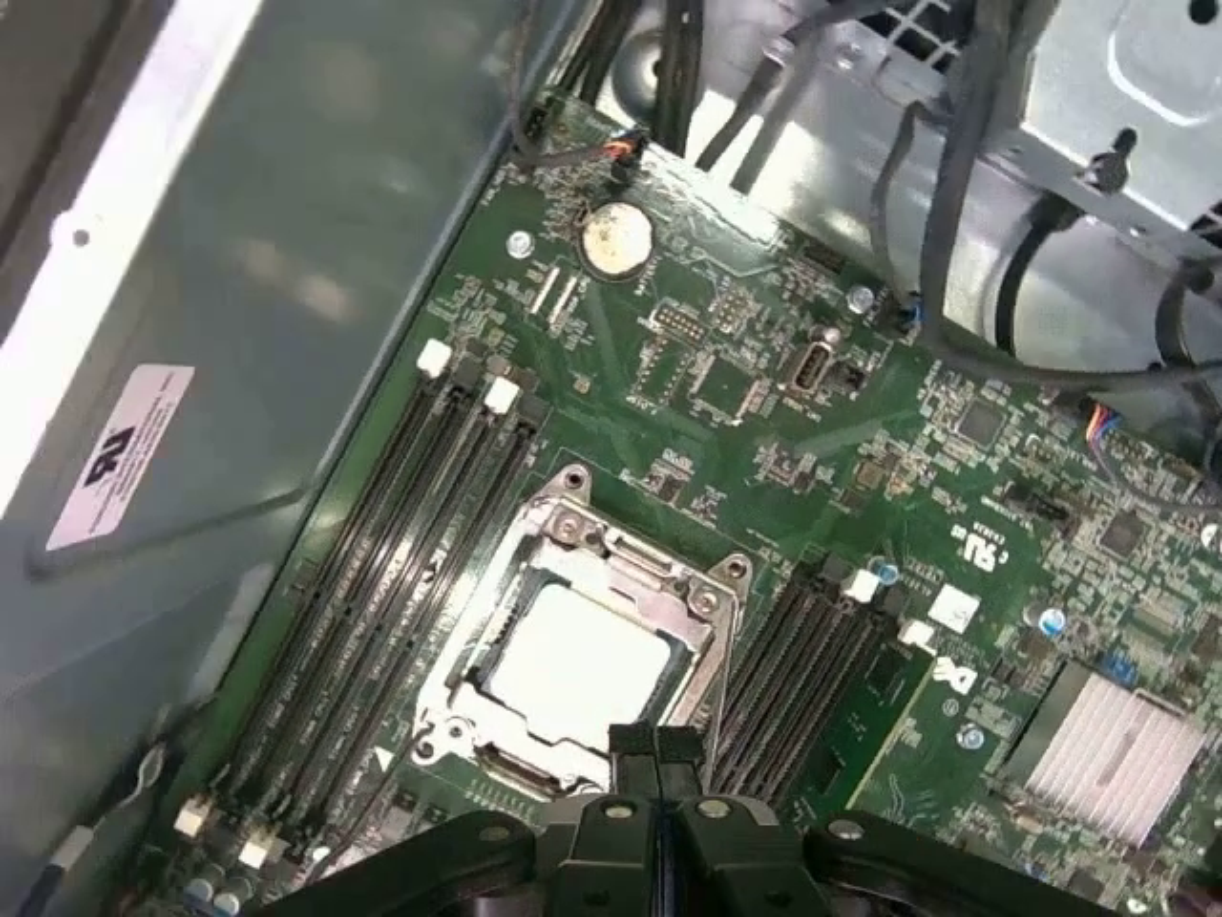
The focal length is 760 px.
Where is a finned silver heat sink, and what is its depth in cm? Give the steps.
Position in the image: (1117, 755)
Endpoints: (1081, 821), (1150, 702)
Span in pixels = √((1150 - 1081)² + (821 - 702)²) = 138 px
Real span ≈ 4.3 cm
Distance = focal length × real span / span in pixels = 760 × 4.3 / 138 = 23.7 cm
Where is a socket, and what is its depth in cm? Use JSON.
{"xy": [650, 545], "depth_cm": 22.5}
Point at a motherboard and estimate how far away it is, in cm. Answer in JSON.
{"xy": [764, 409], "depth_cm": 22.8}
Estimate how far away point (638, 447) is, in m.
0.228
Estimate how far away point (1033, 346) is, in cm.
24.3
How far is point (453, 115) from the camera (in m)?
0.168
